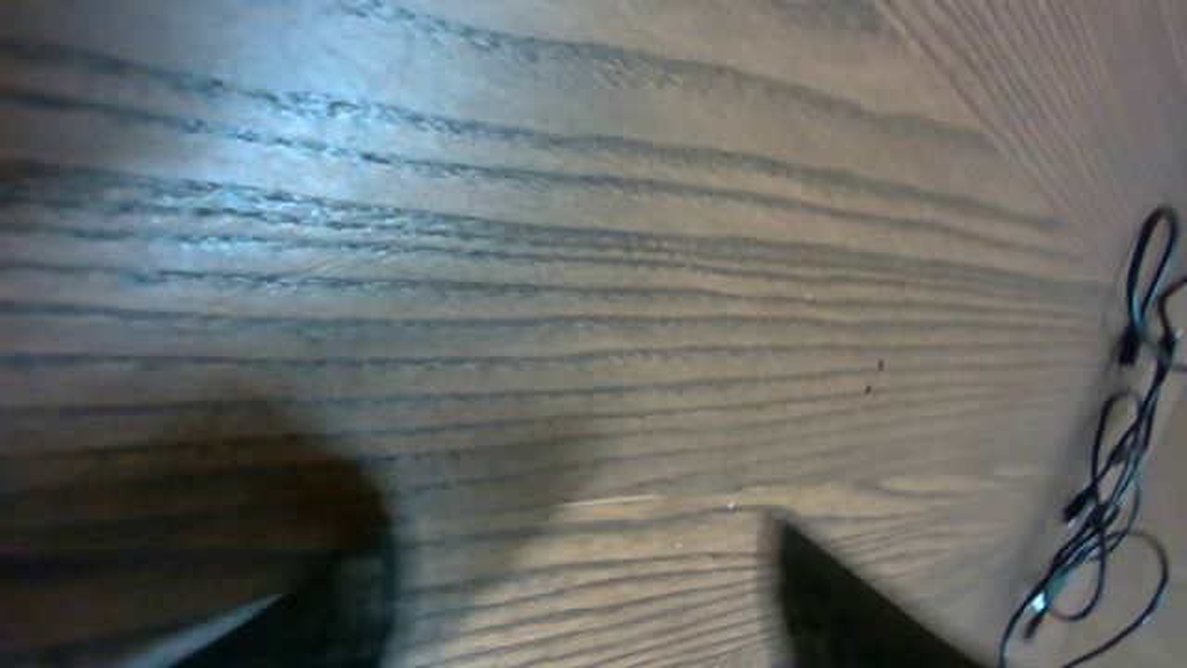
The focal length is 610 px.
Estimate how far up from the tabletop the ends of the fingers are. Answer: I'd estimate 22 mm.
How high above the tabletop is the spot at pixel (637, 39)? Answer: It's 0 mm up.
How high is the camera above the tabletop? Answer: It's 82 mm up.
